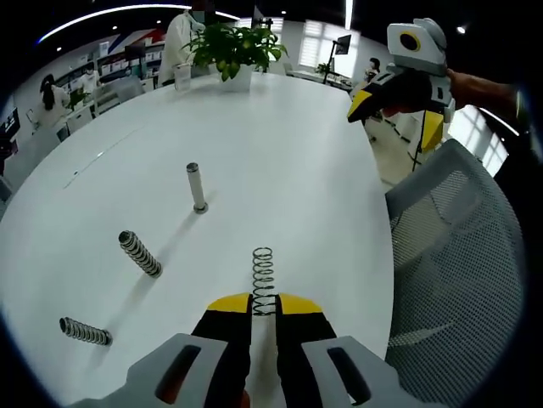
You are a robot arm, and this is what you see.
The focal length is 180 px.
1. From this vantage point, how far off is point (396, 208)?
about 9.4 inches
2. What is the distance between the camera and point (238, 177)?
about 9.2 inches
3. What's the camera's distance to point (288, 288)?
about 5.7 inches
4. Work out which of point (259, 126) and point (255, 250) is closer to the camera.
point (255, 250)
